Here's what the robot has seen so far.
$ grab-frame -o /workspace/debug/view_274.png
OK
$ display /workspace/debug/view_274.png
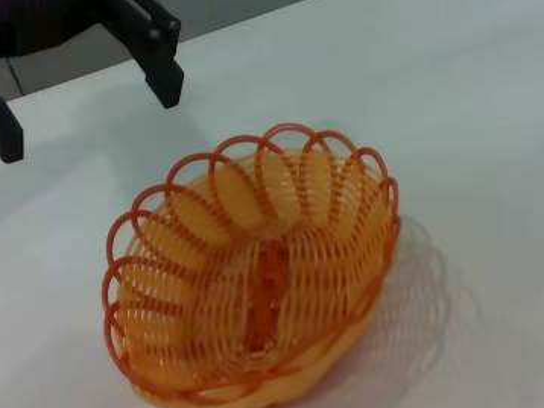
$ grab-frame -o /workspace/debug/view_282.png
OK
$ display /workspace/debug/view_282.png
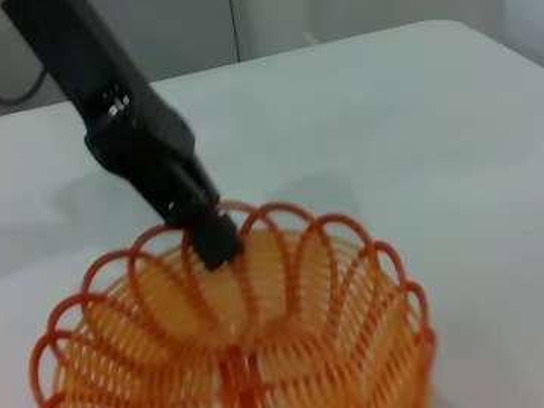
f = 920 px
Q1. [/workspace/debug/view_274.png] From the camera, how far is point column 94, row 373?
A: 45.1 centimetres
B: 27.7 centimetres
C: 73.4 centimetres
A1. A

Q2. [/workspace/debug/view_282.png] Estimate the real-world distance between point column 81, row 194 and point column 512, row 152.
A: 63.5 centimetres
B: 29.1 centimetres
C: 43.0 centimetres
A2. B

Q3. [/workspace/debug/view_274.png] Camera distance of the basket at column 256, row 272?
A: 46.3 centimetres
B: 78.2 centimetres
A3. A

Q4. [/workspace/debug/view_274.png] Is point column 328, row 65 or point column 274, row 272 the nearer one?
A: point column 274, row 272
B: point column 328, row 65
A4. A

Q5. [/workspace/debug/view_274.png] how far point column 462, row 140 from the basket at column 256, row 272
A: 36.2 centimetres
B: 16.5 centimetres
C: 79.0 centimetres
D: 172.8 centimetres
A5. B

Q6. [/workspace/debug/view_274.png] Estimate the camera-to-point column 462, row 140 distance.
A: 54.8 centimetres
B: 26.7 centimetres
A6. A

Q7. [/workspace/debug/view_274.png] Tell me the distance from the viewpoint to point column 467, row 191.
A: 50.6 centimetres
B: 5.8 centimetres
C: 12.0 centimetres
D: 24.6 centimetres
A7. A

